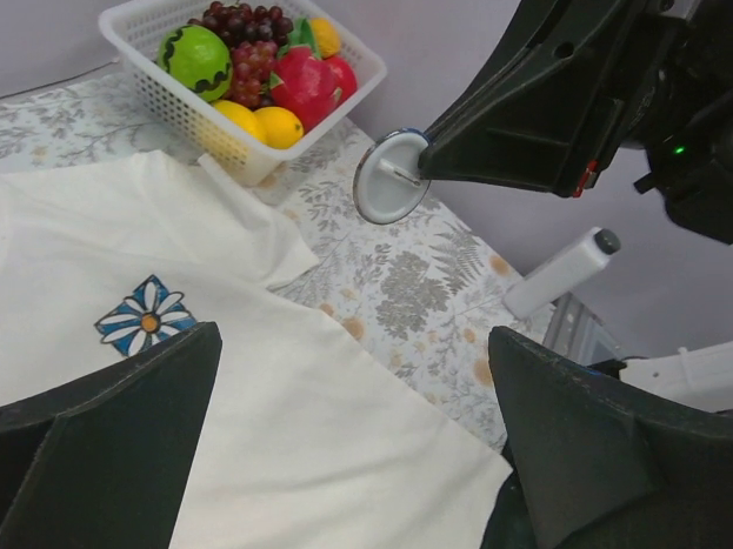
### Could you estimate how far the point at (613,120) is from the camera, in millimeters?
Around 218 mm.

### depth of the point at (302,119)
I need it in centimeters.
Roughly 62.1 cm.

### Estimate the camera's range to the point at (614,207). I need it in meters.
0.714 m.

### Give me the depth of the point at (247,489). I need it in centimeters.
41.1 cm or so.

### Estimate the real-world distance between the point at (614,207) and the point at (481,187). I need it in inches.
~8.1 in

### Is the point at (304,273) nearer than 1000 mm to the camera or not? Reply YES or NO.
YES

